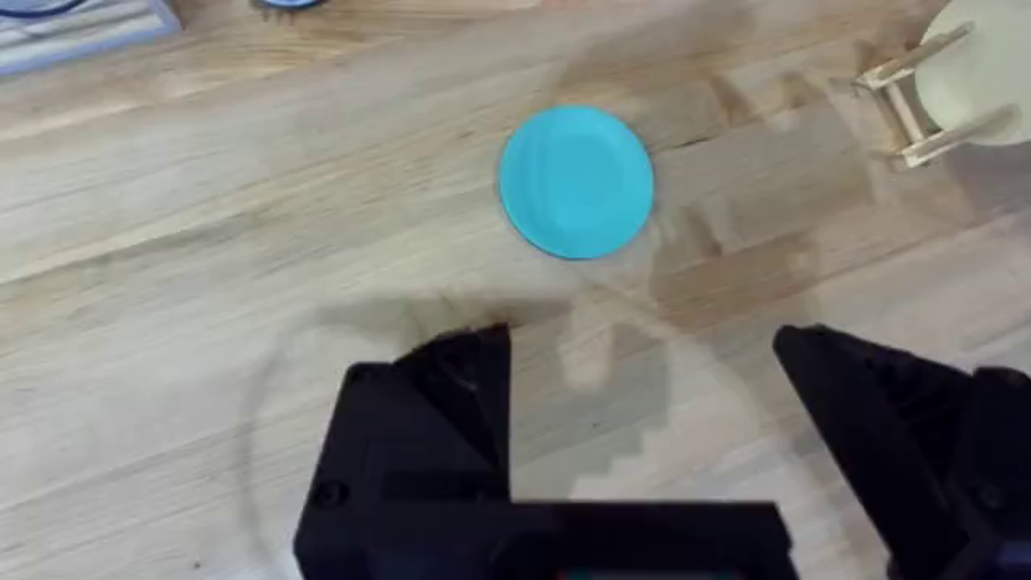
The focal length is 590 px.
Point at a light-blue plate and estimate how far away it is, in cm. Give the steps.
Position in the image: (574, 179)
Opposite edges: (500, 182), (653, 182)
Span in pixels = 653 - 500 = 153 px
Actual span ≈ 11.4 cm
Depth = focal length × actual span / span in pixels = 590 × 11.4 / 153 = 44.0 cm
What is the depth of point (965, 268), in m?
0.47
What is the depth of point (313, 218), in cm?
41.0
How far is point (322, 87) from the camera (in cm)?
42.1
